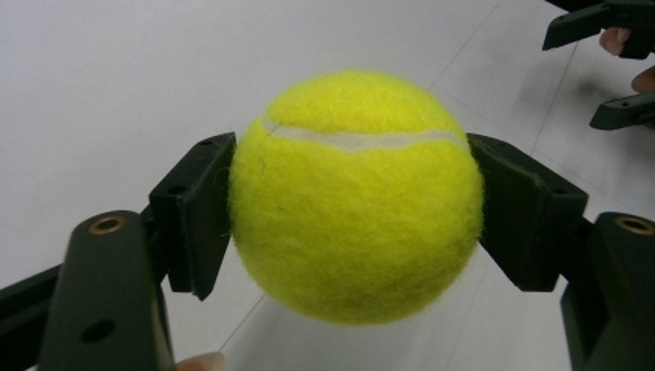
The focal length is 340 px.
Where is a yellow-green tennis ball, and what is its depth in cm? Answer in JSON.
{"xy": [356, 180], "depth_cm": 5.9}
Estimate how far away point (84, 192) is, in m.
0.169
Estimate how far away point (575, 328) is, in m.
0.069
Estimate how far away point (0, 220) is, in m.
0.155
